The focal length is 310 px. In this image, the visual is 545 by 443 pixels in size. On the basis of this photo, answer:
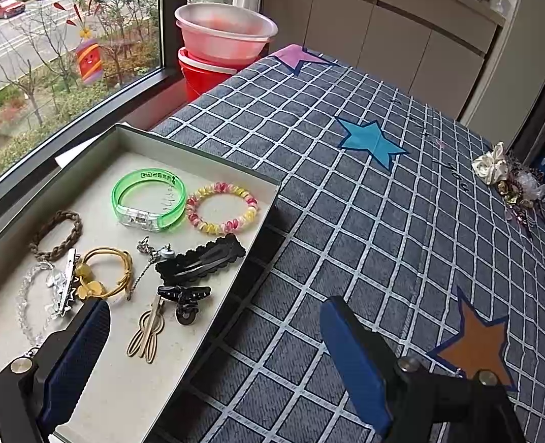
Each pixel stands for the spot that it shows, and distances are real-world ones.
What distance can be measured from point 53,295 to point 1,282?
63 mm

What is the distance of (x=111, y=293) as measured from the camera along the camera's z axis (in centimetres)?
22.3

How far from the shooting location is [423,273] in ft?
1.056

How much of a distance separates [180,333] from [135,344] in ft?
0.120

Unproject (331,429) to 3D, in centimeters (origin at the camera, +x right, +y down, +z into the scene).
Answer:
(5.5, 16.3, 20.6)

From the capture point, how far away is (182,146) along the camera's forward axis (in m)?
0.319

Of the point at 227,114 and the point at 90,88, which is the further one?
the point at 90,88

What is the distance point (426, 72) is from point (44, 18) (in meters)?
1.536

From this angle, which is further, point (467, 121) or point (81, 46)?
point (467, 121)

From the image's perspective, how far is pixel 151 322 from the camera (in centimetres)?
22.3

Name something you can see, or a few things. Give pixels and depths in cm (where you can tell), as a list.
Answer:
- beige clip (146, 332): 21.8 cm
- pink-yellow bead bracelet (222, 209)
- shallow grey tray (249, 235)
- green bangle (149, 197)

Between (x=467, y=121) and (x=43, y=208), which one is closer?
(x=43, y=208)

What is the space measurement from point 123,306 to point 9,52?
0.846 meters

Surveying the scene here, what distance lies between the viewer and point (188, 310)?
0.738 ft

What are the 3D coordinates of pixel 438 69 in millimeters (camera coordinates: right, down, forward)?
(814, -687, 1195)

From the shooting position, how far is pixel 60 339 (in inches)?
2.95

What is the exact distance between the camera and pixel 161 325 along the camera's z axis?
0.227 metres

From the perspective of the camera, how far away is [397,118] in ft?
1.751
